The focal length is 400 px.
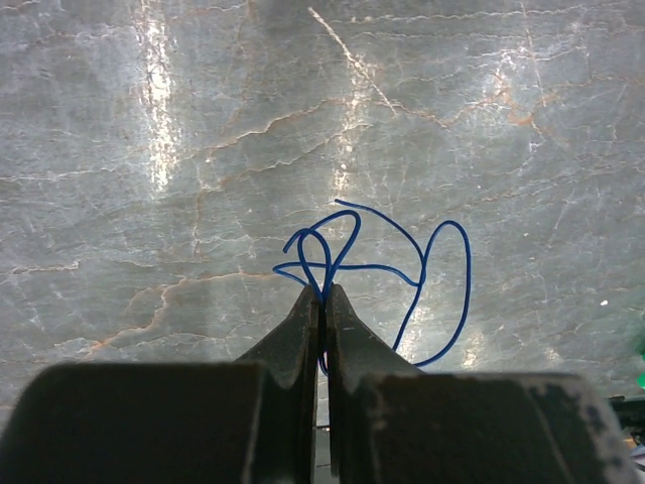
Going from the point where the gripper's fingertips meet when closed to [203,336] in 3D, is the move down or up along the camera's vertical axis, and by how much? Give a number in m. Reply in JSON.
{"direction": "down", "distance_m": 0.045}

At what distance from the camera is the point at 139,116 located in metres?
0.19

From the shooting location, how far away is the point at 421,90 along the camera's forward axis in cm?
20.6

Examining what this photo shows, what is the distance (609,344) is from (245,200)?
385mm

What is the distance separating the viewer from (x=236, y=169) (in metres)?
0.21

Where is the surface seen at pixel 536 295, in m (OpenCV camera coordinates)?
(0.170, 0.043, 0.322)

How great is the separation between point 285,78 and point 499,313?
0.823 ft

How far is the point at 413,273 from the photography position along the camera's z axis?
27.9 centimetres

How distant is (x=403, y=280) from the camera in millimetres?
281

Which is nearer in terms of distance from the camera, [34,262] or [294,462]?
[294,462]

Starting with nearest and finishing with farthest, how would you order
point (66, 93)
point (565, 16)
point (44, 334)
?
point (66, 93)
point (565, 16)
point (44, 334)

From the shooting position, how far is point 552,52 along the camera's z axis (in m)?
0.21

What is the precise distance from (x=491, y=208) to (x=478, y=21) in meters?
0.11

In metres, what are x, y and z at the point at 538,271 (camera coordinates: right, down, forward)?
(0.163, 0.022, 0.305)

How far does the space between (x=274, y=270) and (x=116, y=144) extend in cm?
11.4

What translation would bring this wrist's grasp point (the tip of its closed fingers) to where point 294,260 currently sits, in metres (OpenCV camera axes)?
(-0.019, -0.008, 0.103)

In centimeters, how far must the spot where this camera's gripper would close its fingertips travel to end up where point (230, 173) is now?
9.8

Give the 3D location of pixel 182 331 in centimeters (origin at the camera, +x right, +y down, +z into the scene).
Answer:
(-9.9, 6.0, 26.8)

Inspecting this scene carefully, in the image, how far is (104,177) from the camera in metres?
0.20

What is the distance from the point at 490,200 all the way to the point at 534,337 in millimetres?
171

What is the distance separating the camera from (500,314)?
32.5 centimetres

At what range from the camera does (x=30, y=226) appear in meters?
0.21

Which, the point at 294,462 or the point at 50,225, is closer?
the point at 294,462

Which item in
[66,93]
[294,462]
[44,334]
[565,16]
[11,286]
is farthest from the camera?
[44,334]

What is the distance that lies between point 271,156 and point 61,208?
112 mm

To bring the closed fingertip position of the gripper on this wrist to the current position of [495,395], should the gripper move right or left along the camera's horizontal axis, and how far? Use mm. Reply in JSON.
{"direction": "right", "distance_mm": 16}

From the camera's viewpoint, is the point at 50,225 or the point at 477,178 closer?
the point at 50,225
